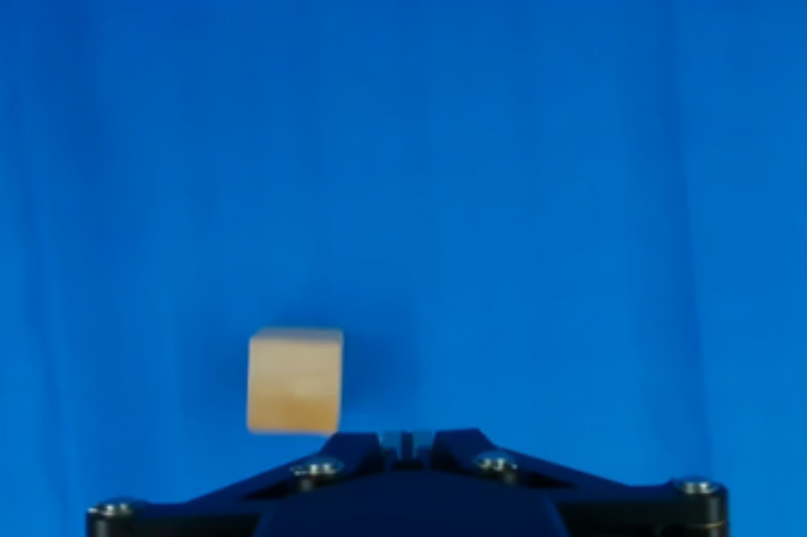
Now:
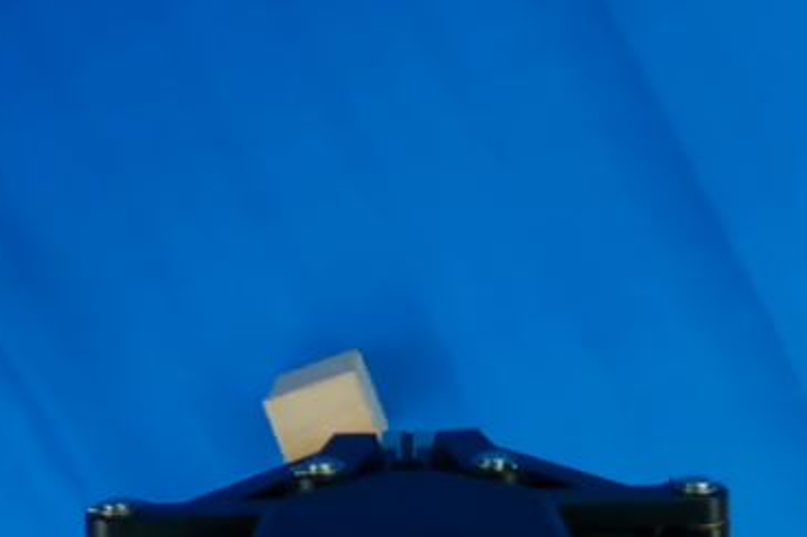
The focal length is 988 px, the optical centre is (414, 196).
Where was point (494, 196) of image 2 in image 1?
[534, 184]
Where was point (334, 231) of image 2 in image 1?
[374, 209]
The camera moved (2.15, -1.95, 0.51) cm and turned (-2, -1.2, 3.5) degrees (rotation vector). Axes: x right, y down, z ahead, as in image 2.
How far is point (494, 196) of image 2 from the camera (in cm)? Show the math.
In image 1: (534, 184)
Lens distortion: small
Corrected for the turn = (534, 184) rotated by (2, 1.2, -3.5) degrees = (553, 141)
Parallax in x = 553 − 494 = 59 px
Pixels from centre = 553 − 414 = 139 px
Depth = (focal length × move right − pixels from centre × move ahead) / parallax = (988 × 2.15 − 139 × 0.51) / 59 = (2124.2 − 70.89) / 59 = 2053.31 / 59 = 34.8 cm
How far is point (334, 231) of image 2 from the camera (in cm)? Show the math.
In image 1: (374, 209)
Lens distortion: small
Corrected for the turn = (374, 209) rotated by (2, 1.2, -3.5) degrees = (395, 176)
Parallax in x = 395 − 334 = 61 px
Pixels from centre = 395 − 414 = -19 px
Depth = (focal length × move right − pixels from centre × move ahead) / parallax = (988 × 2.15 − (-19) × 0.51) / 61 = (2124.2 − (-9.69)) / 61 = 2133.89 / 61 = 35.0 cm
